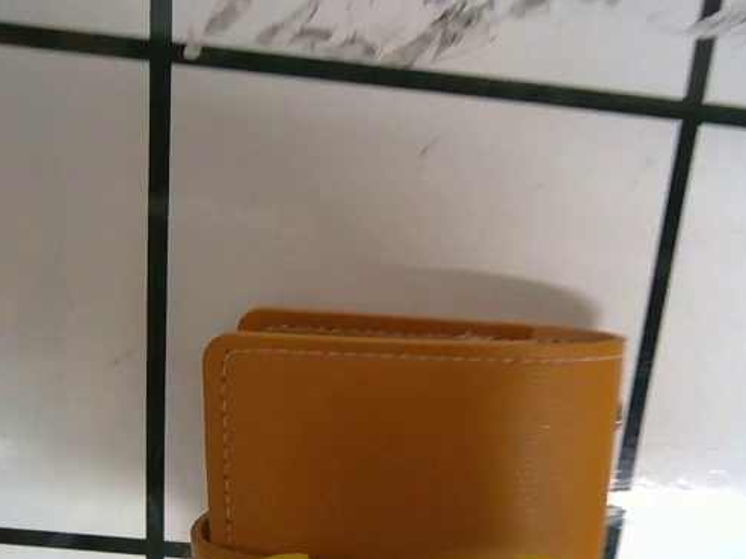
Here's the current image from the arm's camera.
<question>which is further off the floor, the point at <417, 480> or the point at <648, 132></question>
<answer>the point at <417, 480></answer>
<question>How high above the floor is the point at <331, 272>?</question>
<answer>about 0 millimetres</answer>
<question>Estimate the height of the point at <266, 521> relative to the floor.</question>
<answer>about 25 millimetres</answer>
